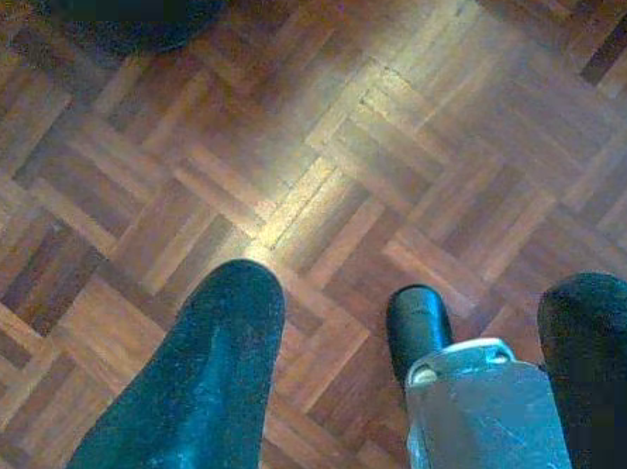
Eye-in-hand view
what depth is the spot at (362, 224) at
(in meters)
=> 0.649 m.
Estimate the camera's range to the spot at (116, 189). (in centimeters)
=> 69.0 cm.
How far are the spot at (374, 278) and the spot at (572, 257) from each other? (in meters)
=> 0.227 m.
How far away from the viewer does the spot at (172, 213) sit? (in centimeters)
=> 68.0 cm.
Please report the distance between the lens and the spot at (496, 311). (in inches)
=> 24.5 in.
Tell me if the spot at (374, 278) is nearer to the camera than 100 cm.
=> Yes.
